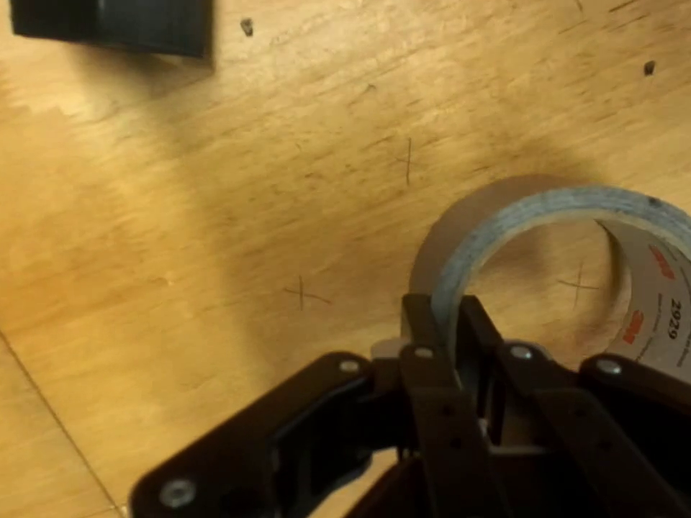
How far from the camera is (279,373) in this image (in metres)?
0.223

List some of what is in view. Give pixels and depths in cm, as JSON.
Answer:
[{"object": "pale inner core", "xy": [676, 316], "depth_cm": 18.5}]

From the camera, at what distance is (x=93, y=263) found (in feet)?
0.681

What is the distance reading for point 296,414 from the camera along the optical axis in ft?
0.336

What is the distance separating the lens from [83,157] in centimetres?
19.6

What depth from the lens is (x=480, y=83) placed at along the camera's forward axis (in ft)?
0.625

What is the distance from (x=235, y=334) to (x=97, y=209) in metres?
0.072

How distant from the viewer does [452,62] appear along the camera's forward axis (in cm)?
18.8

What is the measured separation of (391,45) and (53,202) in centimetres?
13.8

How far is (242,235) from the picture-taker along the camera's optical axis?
0.674 ft

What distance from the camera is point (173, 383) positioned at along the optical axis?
223 mm

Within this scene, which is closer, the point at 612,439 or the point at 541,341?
the point at 612,439

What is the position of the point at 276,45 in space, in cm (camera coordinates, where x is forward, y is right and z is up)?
(18.6, -2.4, 7.5)

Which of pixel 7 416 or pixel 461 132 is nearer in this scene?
pixel 461 132

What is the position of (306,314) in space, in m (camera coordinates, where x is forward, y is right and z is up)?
(0.215, -0.016, -0.023)

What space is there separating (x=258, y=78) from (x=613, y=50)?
0.415 feet

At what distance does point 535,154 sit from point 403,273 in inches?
2.64

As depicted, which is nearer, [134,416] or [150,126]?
[150,126]
